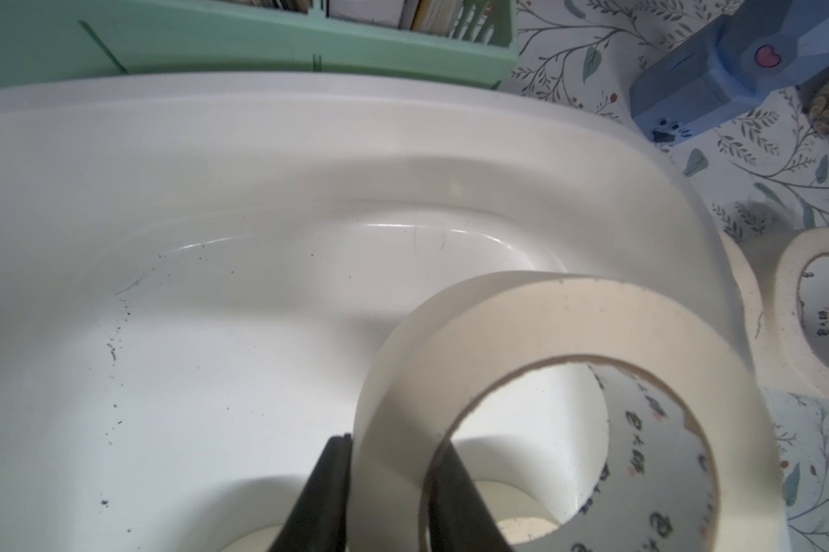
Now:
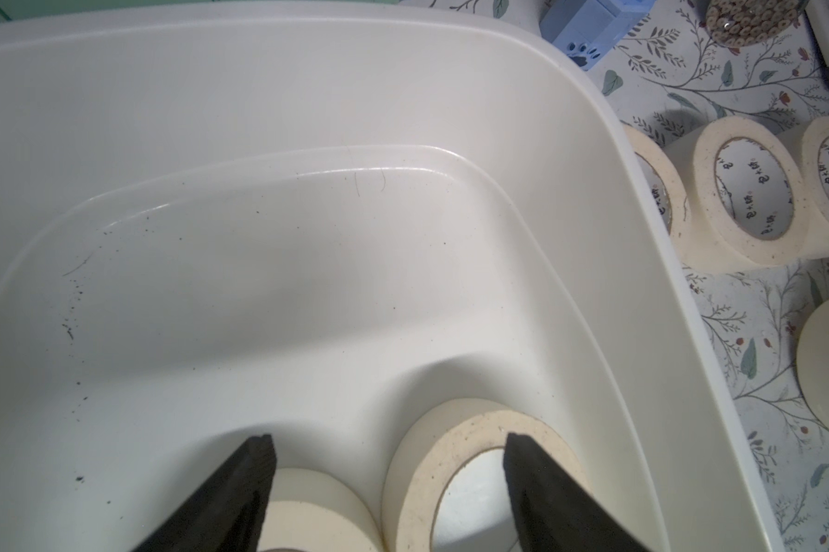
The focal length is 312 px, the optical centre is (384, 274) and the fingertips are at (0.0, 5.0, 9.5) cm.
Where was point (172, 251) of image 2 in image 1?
[223, 284]
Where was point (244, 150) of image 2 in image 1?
[312, 196]
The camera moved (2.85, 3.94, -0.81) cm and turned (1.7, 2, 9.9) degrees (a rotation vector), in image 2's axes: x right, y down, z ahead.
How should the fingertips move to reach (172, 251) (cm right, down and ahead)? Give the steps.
Same point in image 1: (223, 284)
Lens distortion: small
Without the rotation = (223, 284) rotated by (-1.7, -2, -9.9) degrees = (214, 323)
Shift in y = 323 - 251 = 72 px
Pixels from centre = 323 - 274 = 49 px
Depth = (focal length * move down - pixels from centre * move ahead) / shift = (312 * 3.94 - 49 * (-0.81)) / 72 = (1229.28 - (-39.69)) / 72 = 1268.97 / 72 = 17.6 cm
Right of the camera = (x - centre x) * depth / focal length = (172 - 384) * 17.6 / 312 = -12.0 cm
Down from the camera = (y - centre y) * depth / focal length = (251 - 274) * 17.6 / 312 = -1.3 cm
Offset = (right, down, depth) - fingertips = (-12.0, -1.3, 17.6) - (0.0, 5.0, 9.5) = (-12.0, -6.3, 8.1) cm
Between the fingers? no
